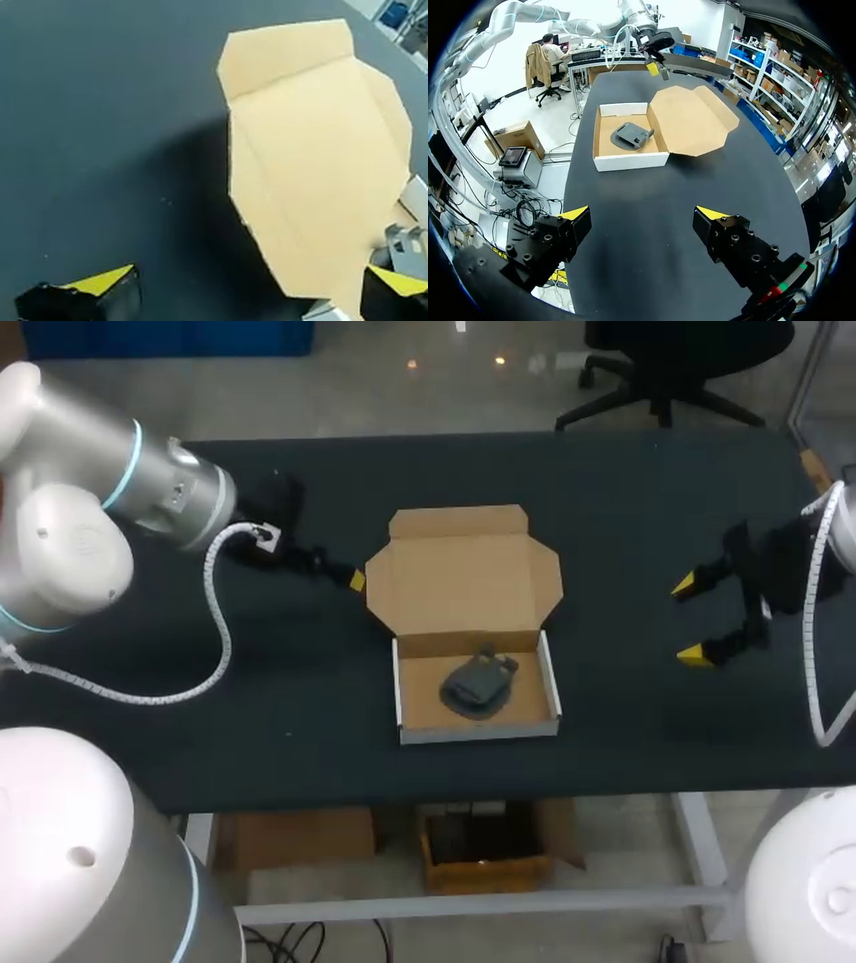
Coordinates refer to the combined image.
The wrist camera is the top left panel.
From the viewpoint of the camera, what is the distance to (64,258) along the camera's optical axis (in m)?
0.186

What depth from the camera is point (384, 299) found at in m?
0.084

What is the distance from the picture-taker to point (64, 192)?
0.696 feet

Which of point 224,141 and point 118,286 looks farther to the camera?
point 224,141

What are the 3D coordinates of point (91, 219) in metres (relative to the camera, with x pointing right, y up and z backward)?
(-0.088, -0.041, -0.208)

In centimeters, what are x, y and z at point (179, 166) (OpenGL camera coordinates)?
(-2.8, -0.5, -25.6)

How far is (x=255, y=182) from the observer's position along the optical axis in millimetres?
163

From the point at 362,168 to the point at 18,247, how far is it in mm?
267

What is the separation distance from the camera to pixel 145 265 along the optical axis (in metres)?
0.201

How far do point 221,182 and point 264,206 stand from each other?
0.100 metres

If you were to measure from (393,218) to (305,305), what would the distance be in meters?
0.158

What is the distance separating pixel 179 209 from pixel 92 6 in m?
0.301

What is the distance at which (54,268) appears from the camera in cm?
17.9

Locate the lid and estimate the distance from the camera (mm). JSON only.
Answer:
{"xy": [318, 156], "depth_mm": 204}

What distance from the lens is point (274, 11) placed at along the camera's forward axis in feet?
1.611

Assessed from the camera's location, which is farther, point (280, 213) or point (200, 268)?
point (200, 268)

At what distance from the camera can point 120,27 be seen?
342mm
